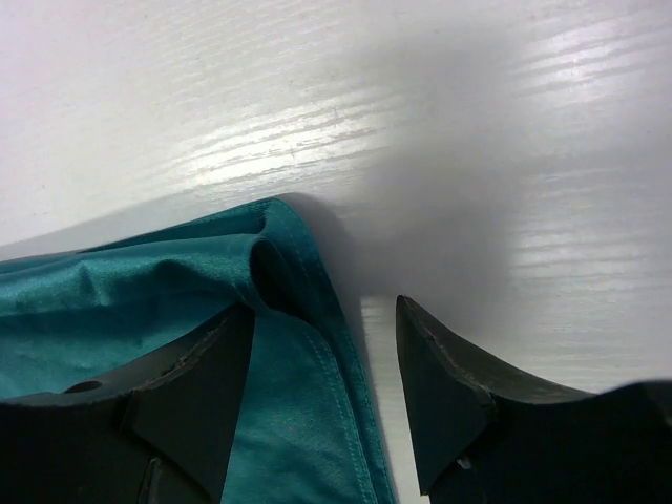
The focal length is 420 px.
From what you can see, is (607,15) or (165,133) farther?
(165,133)

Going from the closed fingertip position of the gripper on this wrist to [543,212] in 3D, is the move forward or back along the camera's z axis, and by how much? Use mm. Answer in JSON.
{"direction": "back", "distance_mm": 24}

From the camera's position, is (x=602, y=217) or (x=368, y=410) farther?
(x=368, y=410)

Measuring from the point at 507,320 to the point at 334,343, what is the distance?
0.204 feet

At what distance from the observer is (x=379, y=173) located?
136 mm

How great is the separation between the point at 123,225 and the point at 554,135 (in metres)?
0.166

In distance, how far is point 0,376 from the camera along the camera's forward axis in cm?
22.1

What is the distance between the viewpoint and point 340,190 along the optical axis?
142 millimetres

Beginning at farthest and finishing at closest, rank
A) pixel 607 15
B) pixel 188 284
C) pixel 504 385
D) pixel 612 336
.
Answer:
pixel 188 284
pixel 612 336
pixel 607 15
pixel 504 385

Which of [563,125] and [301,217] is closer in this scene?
[563,125]

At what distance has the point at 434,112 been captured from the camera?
0.409 feet

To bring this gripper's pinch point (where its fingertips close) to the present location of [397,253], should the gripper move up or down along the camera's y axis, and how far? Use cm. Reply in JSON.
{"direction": "up", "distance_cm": 2.0}

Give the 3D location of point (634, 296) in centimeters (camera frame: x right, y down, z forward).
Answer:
(9.1, 1.3, 12.5)

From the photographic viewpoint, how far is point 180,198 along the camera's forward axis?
0.163 metres

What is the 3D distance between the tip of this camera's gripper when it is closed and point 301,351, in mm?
22

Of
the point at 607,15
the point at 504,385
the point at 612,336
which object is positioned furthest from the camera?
the point at 612,336

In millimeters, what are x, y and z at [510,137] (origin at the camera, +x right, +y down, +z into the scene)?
(50, -34, 121)

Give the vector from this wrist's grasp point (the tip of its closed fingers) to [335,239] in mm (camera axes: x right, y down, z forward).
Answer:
(4, -25, 0)

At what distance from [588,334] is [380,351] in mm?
71

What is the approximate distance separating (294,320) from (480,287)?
0.066 meters

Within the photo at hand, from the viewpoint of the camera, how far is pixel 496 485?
0.063 meters

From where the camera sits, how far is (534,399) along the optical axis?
0.200 feet

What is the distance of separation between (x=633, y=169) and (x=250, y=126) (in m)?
0.118

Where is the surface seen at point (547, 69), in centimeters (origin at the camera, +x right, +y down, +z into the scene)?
(5.7, -5.1, 11.2)

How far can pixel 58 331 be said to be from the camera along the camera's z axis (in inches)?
7.42

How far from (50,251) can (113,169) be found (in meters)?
0.063

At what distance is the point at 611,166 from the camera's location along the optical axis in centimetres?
11.5
